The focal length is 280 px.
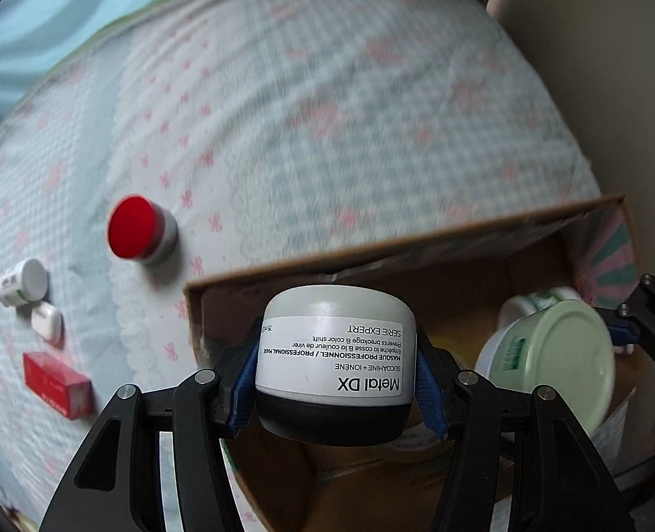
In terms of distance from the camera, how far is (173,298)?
0.693 ft

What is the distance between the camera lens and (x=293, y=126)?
0.761 feet

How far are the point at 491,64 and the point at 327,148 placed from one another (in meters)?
0.290

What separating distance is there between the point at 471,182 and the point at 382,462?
0.268m

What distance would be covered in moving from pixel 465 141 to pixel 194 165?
26.8 cm

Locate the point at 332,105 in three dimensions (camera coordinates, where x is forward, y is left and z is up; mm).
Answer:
(237, -4, 155)

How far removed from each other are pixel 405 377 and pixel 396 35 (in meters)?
0.377

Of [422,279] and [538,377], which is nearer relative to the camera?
[538,377]

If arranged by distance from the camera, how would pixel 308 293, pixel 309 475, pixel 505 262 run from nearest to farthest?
pixel 308 293 → pixel 309 475 → pixel 505 262

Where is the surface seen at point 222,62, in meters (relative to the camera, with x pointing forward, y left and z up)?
(0.238, 0.123, 0.232)

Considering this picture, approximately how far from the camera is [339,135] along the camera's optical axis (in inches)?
9.15

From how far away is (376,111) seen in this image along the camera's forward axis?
237 mm

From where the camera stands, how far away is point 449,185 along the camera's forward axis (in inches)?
9.12

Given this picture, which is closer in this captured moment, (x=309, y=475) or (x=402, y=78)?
(x=309, y=475)

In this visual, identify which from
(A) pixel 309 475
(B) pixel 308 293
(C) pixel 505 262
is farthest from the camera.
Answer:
(C) pixel 505 262

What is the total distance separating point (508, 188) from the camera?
23.5 centimetres

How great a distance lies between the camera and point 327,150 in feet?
0.755

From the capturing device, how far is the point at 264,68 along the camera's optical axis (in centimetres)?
23.9

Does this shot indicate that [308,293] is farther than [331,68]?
No

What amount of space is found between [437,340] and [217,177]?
233mm

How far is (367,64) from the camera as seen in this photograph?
9.65 inches

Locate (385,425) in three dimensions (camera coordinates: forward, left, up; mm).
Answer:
(78, -18, -52)

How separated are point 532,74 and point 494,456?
492mm
